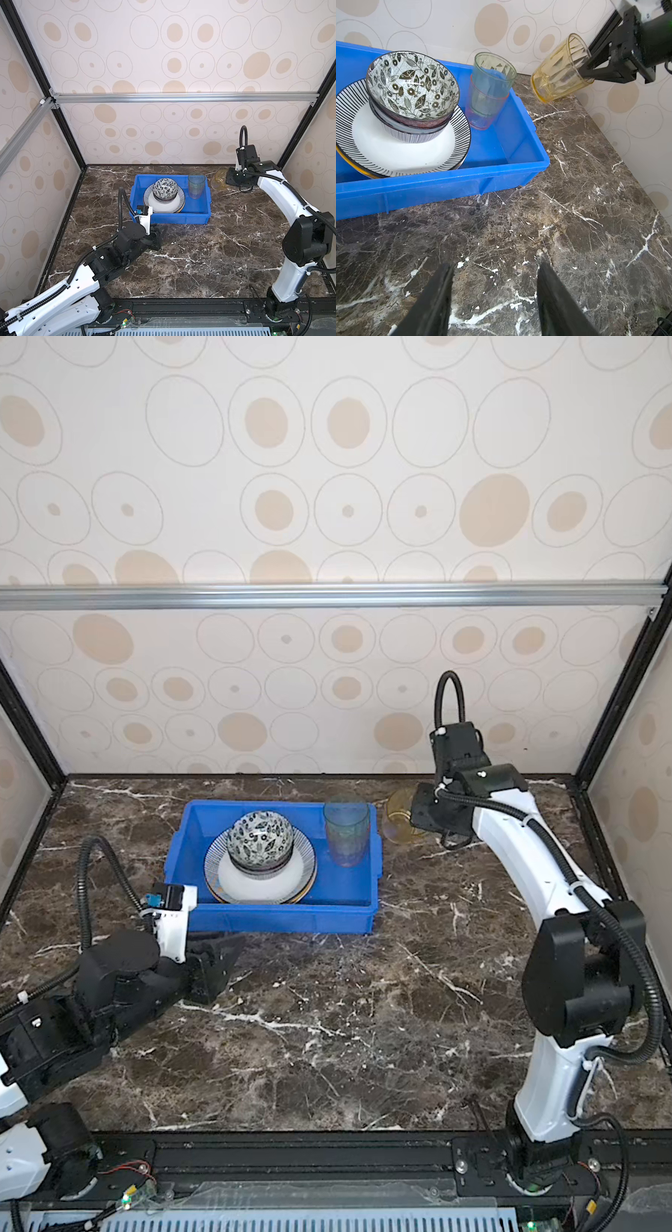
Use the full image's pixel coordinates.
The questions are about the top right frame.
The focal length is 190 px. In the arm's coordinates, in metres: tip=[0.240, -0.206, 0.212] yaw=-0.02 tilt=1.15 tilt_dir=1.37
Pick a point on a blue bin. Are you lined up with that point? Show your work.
Blue bin: at (372, 200)
Going straight down, the gripper lands at: (432, 305)
Error right in the image ~ -0.096 m
Error up in the image ~ 0.095 m
Image right, in the arm's axes = (cos(yaw), sin(yaw)) = (cos(-0.02), sin(-0.02)) = (1.000, -0.020)
Image up, in the arm's axes = (-sin(yaw), cos(yaw)) = (0.020, 1.000)
Move = error right * image right + error up * image up = -0.096 * (1.000, -0.020) + 0.095 * (0.020, 1.000) = (-0.094, 0.097) m
Goal = tip + move = (0.240, -0.206) + (-0.094, 0.097) = (0.146, -0.109) m
Length of the move = sqrt((-0.094)**2 + 0.097**2) = 0.135 m
Lined up (within 0.02 m)? 0.135 >= 0.02, so no
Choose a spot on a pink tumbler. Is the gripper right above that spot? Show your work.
Pink tumbler: at (483, 116)
Going straight down, the gripper lands at: (432, 305)
Error right in the image ~ 0.040 m
Error up in the image ~ 0.305 m
Image right, in the arm's axes = (cos(yaw), sin(yaw)) = (cos(-0.02), sin(-0.02)) = (1.000, -0.020)
Image up, in the arm's axes = (-sin(yaw), cos(yaw)) = (0.020, 1.000)
Move = error right * image right + error up * image up = 0.040 * (1.000, -0.020) + 0.305 * (0.020, 1.000) = (0.046, 0.304) m
Goal = tip + move = (0.240, -0.206) + (0.046, 0.304) = (0.286, 0.098) m
Length of the move = sqrt(0.046**2 + 0.304**2) = 0.307 m
Lined up (within 0.02 m)? 0.307 >= 0.02, so no
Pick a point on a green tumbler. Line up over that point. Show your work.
Green tumbler: at (491, 78)
Going straight down, the gripper lands at: (432, 305)
Error right in the image ~ 0.026 m
Error up in the image ~ 0.303 m
Image right, in the arm's axes = (cos(yaw), sin(yaw)) = (cos(-0.02), sin(-0.02)) = (1.000, -0.020)
Image up, in the arm's axes = (-sin(yaw), cos(yaw)) = (0.020, 1.000)
Move = error right * image right + error up * image up = 0.026 * (1.000, -0.020) + 0.303 * (0.020, 1.000) = (0.032, 0.302) m
Goal = tip + move = (0.240, -0.206) + (0.032, 0.302) = (0.272, 0.096) m
Length of the move = sqrt(0.032**2 + 0.302**2) = 0.304 m
Lined up before moving (within 0.02 m)? 0.304 >= 0.02, so no
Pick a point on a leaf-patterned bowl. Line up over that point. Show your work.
Leaf-patterned bowl: at (413, 84)
Going straight down, the gripper lands at: (432, 305)
Error right in the image ~ -0.093 m
Error up in the image ~ 0.267 m
Image right, in the arm's axes = (cos(yaw), sin(yaw)) = (cos(-0.02), sin(-0.02)) = (1.000, -0.020)
Image up, in the arm's axes = (-sin(yaw), cos(yaw)) = (0.020, 1.000)
Move = error right * image right + error up * image up = -0.093 * (1.000, -0.020) + 0.267 * (0.020, 1.000) = (-0.088, 0.269) m
Goal = tip + move = (0.240, -0.206) + (-0.088, 0.269) = (0.152, 0.063) m
Length of the move = sqrt((-0.088)**2 + 0.269**2) = 0.283 m
Lined up before moving (within 0.02 m)? 0.283 >= 0.02, so no
